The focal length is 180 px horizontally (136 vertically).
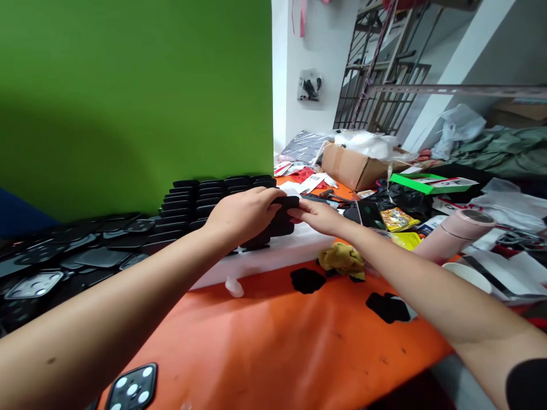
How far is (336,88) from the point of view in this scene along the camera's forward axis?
3.093 feet

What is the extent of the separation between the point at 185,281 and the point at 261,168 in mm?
397

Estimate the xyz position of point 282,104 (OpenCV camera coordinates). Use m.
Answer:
(0.052, -0.749, 0.998)

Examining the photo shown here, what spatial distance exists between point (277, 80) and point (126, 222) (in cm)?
107.5

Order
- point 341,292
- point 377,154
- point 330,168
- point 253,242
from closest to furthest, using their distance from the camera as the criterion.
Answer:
point 253,242 < point 341,292 < point 377,154 < point 330,168

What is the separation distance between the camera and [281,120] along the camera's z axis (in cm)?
106.0

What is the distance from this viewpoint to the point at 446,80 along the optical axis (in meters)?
1.27

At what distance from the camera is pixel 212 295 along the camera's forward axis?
0.41m

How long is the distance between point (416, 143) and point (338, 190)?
1.67 m

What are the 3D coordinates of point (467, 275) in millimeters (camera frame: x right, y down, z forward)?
(417, 202, 345)

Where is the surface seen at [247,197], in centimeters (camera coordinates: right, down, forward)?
(-3.3, -1.4, 23.8)

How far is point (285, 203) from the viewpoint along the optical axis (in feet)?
1.00

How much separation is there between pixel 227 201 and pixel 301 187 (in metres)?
0.60

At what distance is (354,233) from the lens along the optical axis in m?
0.27

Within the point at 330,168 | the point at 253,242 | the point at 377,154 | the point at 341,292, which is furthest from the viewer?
the point at 330,168

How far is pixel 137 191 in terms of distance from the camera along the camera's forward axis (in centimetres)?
52.4

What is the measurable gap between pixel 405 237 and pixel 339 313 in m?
0.34

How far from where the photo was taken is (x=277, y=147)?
1.22 m

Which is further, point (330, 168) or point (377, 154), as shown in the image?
point (330, 168)

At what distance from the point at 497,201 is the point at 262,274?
41.89 inches

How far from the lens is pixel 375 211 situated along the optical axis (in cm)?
69.9

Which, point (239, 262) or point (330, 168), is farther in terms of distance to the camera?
point (330, 168)
